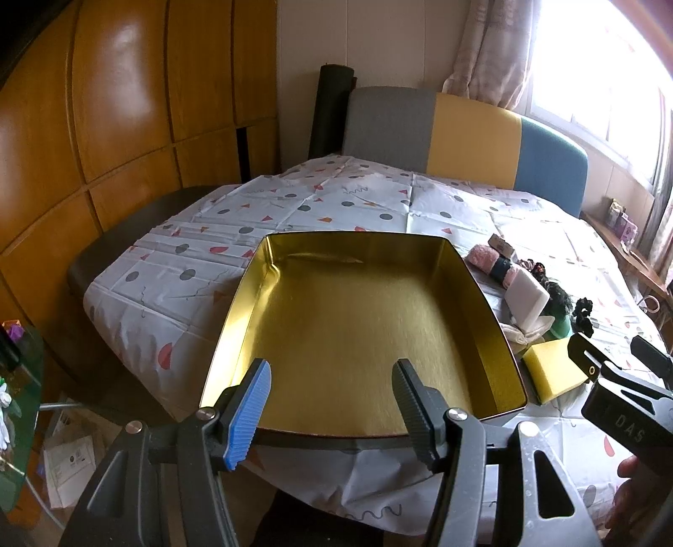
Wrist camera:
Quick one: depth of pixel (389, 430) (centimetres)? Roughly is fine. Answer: 21 centimetres
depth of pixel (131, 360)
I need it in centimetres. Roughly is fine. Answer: 27 centimetres
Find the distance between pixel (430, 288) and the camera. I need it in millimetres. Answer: 354 millimetres
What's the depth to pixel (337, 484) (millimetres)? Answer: 180 millimetres
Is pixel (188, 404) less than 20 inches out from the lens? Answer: Yes
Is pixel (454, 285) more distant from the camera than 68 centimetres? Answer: No
